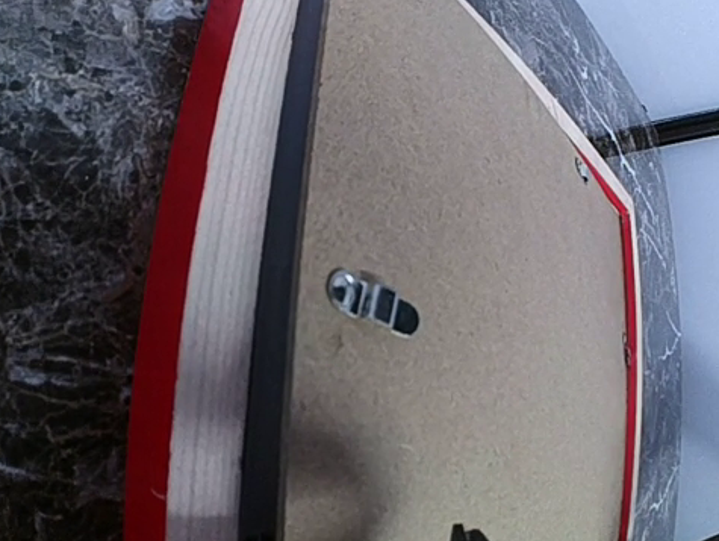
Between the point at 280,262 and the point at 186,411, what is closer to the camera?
the point at 186,411

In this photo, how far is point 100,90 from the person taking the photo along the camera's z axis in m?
0.097

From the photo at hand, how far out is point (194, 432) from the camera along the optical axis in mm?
93

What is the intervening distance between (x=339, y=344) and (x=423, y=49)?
0.112m

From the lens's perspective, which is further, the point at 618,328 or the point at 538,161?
the point at 618,328

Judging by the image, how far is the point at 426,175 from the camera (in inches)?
6.26

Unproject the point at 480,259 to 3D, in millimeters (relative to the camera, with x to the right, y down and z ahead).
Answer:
(42, -4, 176)

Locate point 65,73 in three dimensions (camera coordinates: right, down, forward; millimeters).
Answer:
(-61, -41, 91)

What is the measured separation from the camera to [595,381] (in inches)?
10.00

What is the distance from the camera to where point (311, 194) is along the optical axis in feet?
0.400

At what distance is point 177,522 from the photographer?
0.086 metres

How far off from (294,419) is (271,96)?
0.249 ft

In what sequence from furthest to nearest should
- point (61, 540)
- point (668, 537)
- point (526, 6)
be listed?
point (668, 537) > point (526, 6) > point (61, 540)

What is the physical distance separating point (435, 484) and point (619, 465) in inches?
8.20

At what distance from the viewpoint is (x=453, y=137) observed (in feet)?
0.577

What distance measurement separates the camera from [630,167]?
0.458 metres

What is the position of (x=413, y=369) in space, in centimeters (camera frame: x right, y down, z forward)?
(1.5, 2.7, 14.0)

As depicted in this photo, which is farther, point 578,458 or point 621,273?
point 621,273

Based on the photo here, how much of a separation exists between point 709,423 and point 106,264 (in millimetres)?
774

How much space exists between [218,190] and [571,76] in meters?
0.332

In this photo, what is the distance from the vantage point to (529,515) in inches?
7.22

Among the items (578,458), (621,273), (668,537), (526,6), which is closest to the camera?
(578,458)

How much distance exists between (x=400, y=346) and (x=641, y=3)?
20.63 inches
